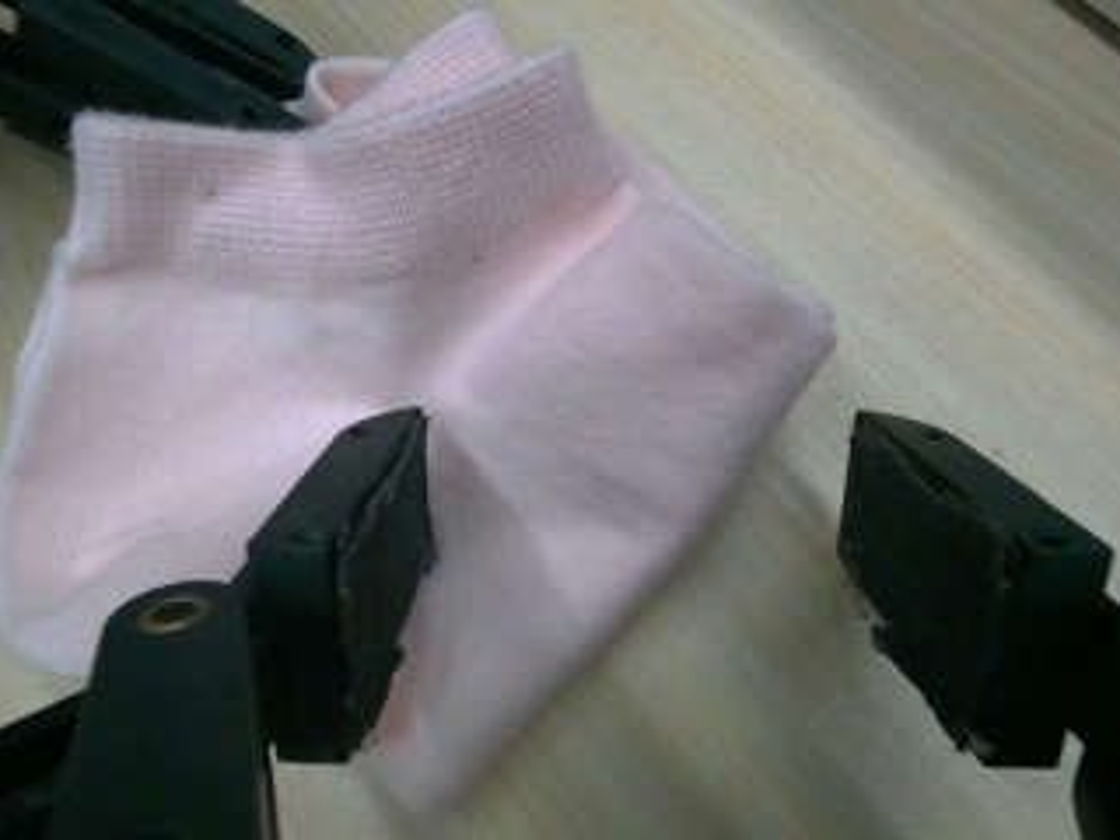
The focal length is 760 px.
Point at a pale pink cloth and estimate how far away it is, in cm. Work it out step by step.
Pixel: (432, 253)
Opposite edges: (58, 262), (712, 512)
Size in the image = √((712 − 58)² + (512 − 262)²) = 700 px
Actual size ≈ 8.7 cm
Distance from the camera = focal length × actual size ÷ size in the image = 760 × 8.7 ÷ 700 = 9.4 cm
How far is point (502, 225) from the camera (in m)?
0.103
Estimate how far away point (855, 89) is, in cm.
13.7
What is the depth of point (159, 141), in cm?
8.8
